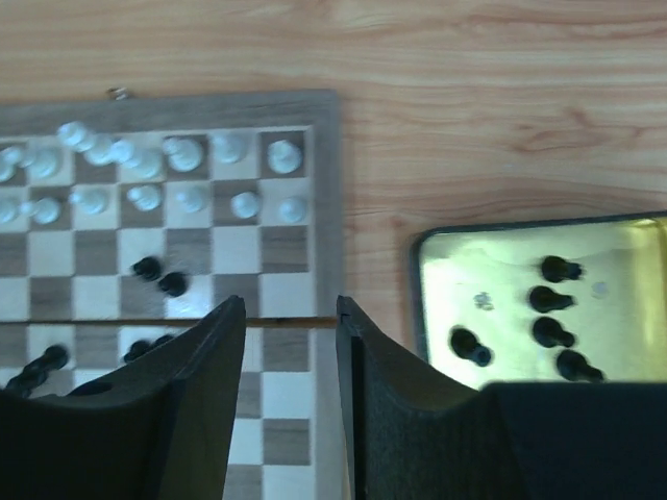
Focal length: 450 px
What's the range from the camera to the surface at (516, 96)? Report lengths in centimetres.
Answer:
About 30.8 cm.
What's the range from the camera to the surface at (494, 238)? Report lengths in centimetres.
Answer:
About 30.9 cm.
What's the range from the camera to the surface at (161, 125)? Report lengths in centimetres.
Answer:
About 28.2 cm.
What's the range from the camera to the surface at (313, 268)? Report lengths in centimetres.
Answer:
About 28.0 cm.
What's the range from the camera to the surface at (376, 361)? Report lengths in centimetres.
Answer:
About 8.8 cm.
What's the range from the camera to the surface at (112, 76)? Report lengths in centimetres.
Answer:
About 30.7 cm.
